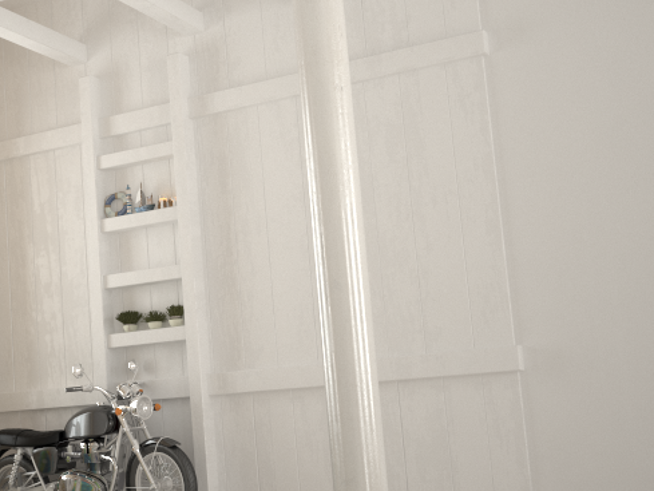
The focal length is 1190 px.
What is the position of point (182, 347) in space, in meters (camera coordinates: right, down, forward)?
(-1.15, 0.81, 9.50)

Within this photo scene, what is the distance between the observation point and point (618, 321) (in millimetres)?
8299

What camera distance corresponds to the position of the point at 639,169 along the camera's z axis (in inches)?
329

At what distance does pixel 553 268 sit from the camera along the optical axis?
335 inches

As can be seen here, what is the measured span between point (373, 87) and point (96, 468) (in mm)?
3622

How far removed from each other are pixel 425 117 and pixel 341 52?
11.1 feet

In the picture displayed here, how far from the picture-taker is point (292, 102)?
9360 mm

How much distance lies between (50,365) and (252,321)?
6.37 ft

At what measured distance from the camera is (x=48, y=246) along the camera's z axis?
33.1 feet

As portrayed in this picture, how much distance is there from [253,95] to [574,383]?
3.22m

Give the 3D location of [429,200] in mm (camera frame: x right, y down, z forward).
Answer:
(718, -326, 8856)

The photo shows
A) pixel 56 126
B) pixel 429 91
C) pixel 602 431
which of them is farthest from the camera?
pixel 56 126

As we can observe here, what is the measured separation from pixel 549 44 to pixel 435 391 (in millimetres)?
2535

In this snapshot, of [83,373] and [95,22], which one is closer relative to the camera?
[83,373]

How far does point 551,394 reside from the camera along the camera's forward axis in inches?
331

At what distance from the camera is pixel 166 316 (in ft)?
31.4

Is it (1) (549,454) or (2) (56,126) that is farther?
(2) (56,126)

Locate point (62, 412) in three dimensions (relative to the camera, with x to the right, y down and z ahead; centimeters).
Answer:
(-222, 142, 986)

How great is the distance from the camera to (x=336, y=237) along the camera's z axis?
546cm

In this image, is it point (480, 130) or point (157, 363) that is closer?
point (480, 130)

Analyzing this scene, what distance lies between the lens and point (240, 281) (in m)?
9.36

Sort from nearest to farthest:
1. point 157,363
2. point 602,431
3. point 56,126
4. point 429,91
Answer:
point 602,431 → point 429,91 → point 157,363 → point 56,126

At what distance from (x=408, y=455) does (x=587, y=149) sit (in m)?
2.45
